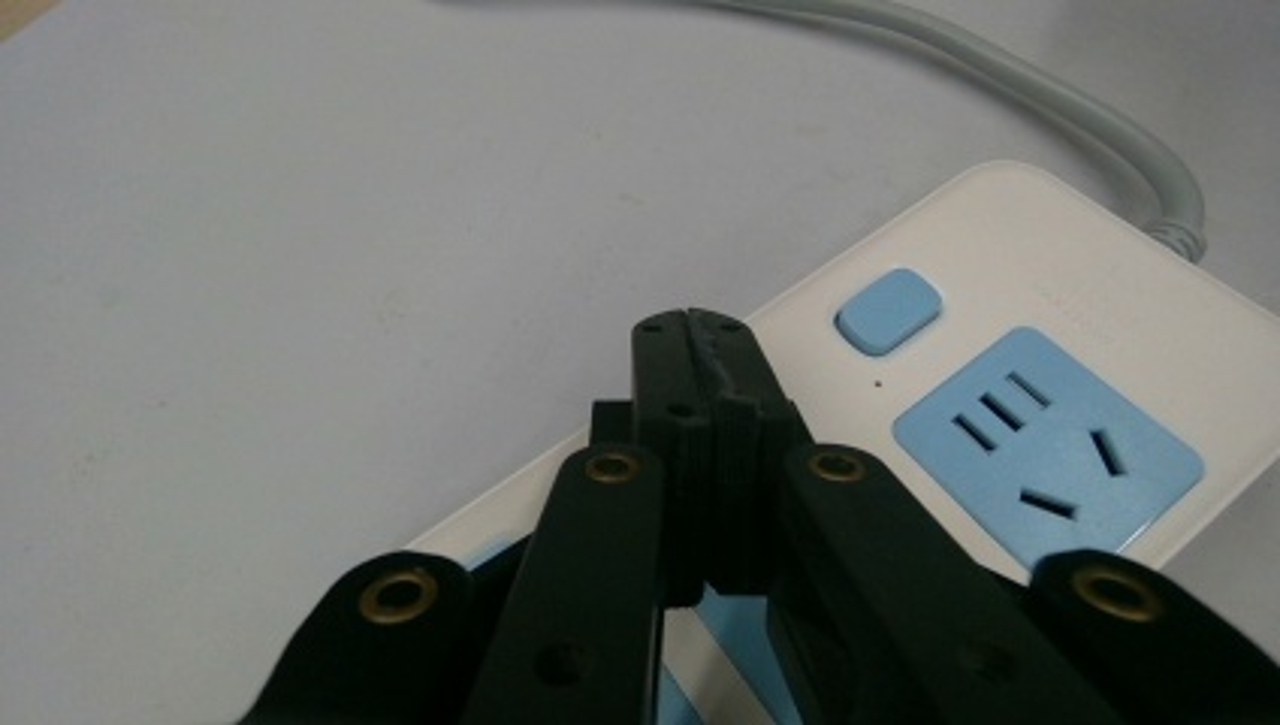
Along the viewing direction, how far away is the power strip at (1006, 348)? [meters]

0.106

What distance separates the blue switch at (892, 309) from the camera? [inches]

4.4

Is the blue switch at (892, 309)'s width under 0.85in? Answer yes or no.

Yes

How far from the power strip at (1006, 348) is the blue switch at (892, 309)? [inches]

0.7

